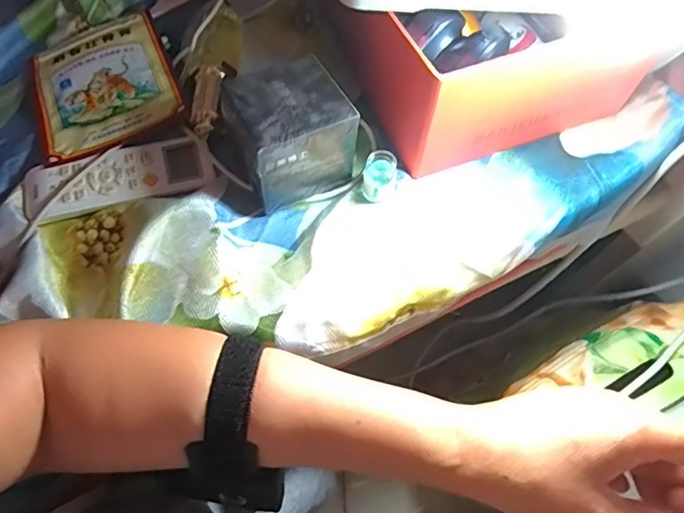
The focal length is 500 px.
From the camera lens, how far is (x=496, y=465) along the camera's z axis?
0.242 meters

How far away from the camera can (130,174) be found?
1.115 feet

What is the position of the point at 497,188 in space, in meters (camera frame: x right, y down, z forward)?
(0.107, -0.047, 0.372)

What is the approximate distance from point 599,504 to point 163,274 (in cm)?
26.7

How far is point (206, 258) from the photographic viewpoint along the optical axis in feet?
1.026

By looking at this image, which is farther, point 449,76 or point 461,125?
point 461,125

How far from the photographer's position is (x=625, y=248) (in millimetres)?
612

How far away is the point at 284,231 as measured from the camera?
346mm

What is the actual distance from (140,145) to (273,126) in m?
0.117

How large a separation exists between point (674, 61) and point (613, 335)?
23.5cm

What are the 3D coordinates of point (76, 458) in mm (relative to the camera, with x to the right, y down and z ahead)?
(-139, 106, 241)

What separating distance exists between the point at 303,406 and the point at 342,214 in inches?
5.87

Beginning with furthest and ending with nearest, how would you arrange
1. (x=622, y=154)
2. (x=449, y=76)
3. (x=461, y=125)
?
(x=622, y=154), (x=461, y=125), (x=449, y=76)

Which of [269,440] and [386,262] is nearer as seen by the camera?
[269,440]

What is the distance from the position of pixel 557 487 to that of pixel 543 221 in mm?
182

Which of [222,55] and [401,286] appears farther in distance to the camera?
[222,55]

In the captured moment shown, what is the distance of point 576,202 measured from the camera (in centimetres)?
36.7

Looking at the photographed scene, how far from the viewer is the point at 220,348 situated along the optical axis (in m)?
0.259

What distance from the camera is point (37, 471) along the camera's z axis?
0.249 metres

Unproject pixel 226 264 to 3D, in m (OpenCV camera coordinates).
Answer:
(-0.077, 0.005, 0.319)

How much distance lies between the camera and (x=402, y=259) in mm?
350

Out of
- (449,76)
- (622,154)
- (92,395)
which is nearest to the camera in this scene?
(92,395)

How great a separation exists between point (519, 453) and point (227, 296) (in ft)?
0.601
